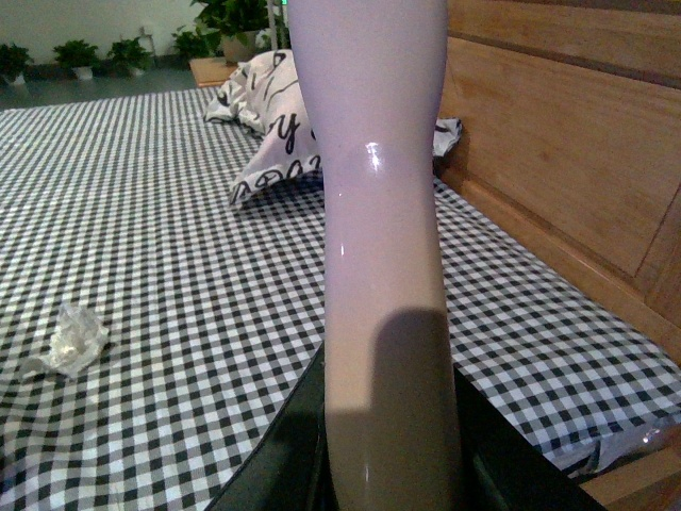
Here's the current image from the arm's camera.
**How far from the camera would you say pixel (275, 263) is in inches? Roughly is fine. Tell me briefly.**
It's about 24 inches away.

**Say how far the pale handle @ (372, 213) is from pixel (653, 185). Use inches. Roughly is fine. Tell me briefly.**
I'd say 20 inches.

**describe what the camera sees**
A long, smooth, pale lilac-to-beige object stands up close in front of black gripper parts, over a black-and-white checked cloth with a crumpled whitish scrap, a cloth with black lettering, wood panelling on the right and potted plants at the back.

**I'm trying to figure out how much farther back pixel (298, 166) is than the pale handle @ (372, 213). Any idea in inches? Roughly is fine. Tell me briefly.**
by 25 inches

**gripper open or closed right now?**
Looks closed on an object

